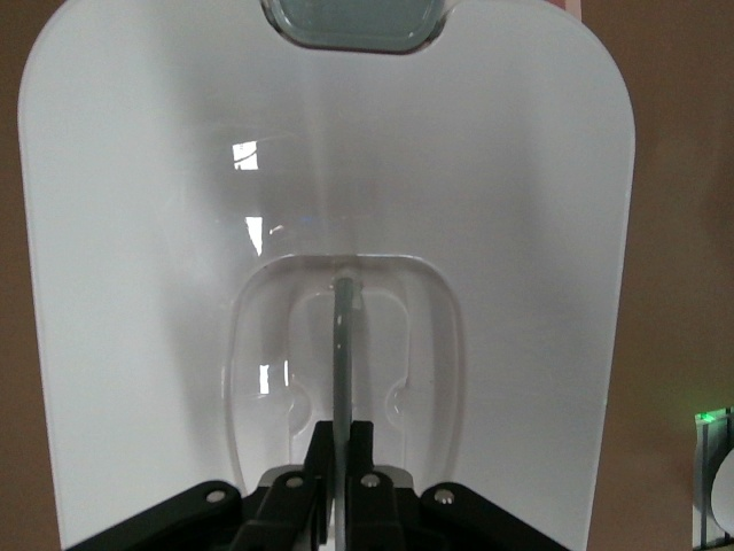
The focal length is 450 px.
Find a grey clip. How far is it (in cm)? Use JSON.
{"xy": [350, 22], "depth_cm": 18.8}
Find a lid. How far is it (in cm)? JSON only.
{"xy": [138, 230], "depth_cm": 19.3}
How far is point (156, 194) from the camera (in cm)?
19.3
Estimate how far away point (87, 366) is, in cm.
19.4
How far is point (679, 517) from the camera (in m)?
0.539
